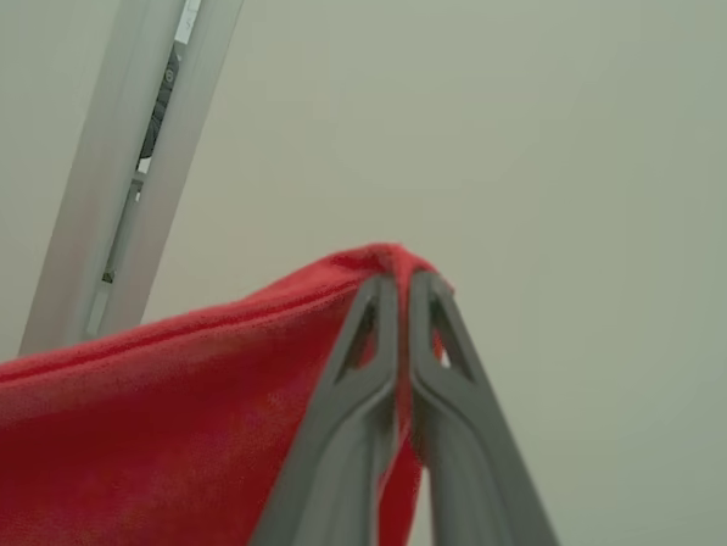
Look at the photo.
Distance of the point at x=543, y=26 from the lens? A rough figure will do. Say it as you would aloud. -> Forty-two centimetres.
What's the z-distance of the point at x=487, y=26 from the camera? A rough figure will do. Say it as you would aloud. -> Forty-three centimetres.
what is distance of the point at x=723, y=288 to the camera
A rough figure will do. Say it as you would aloud. -> Forty-four centimetres.
What depth does the camera see the point at x=571, y=222 at? A rough figure will do. Say it as you would aloud. -> Forty-four centimetres.
